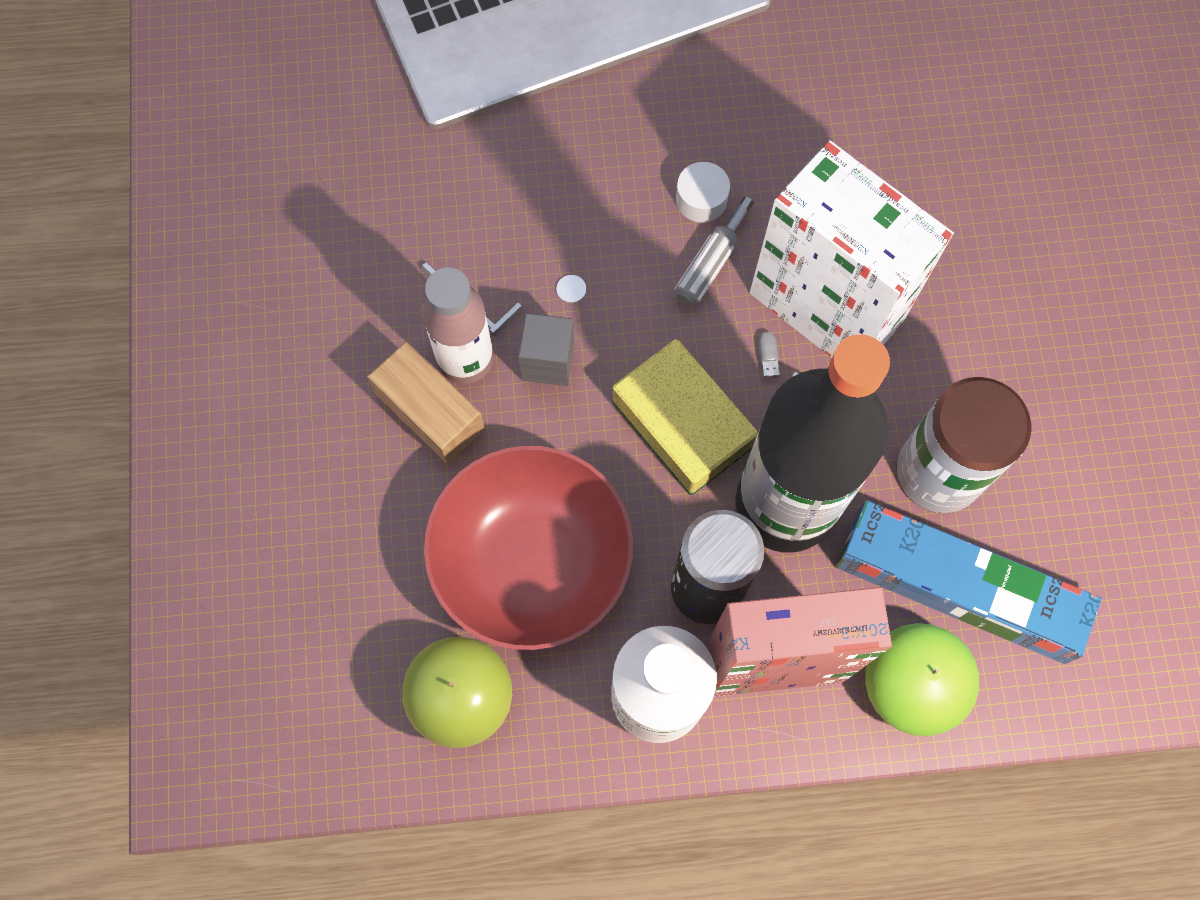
spatial distance the surface at [905, 463] to the bottle at [816, 447]: 210 mm
spatial distance the box at [845, 252] to the cap at [702, 191]: 196 mm
spatial distance the surface at [1026, 71] to the screwdriver at [711, 257]: 320 mm
spatial distance the surface at [659, 572] to the surface at [745, 626]: 191 mm
spatial distance the surface at [410, 409] to the surface at [194, 204]: 265 mm
distance from camera to the cap at [702, 191]: 1069 mm
